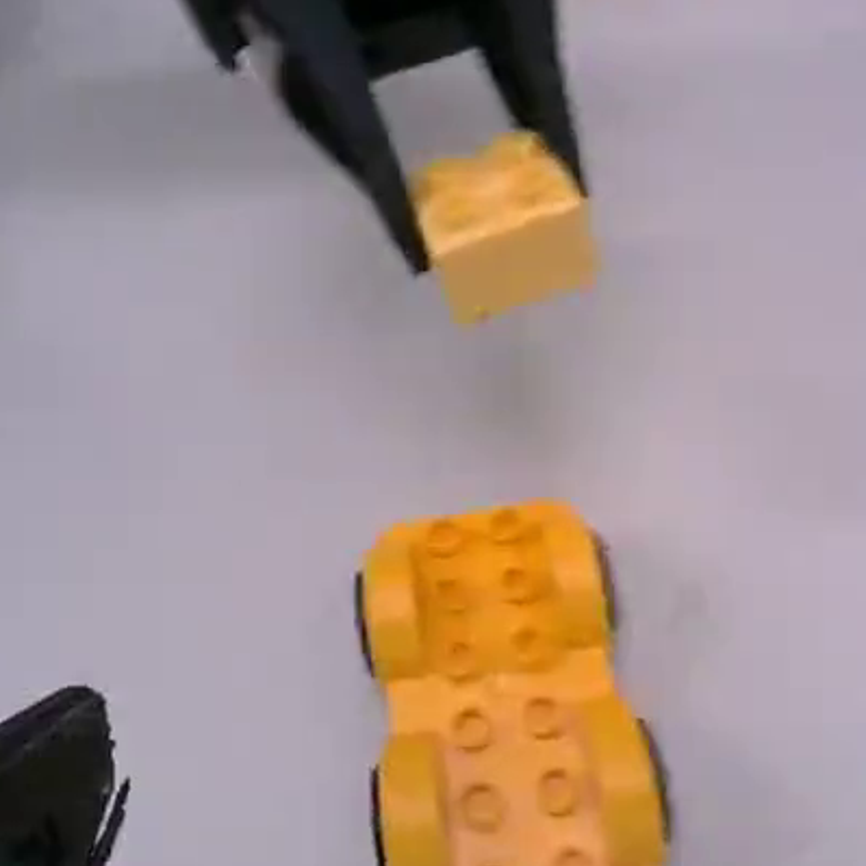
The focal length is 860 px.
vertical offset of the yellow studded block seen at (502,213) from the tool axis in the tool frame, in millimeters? up by 36
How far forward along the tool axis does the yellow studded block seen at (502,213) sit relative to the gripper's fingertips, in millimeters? 99
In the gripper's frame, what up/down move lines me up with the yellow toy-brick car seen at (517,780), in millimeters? down by 72
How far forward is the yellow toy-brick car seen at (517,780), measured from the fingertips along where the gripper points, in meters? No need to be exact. 0.06
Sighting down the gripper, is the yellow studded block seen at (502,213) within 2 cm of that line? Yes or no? no
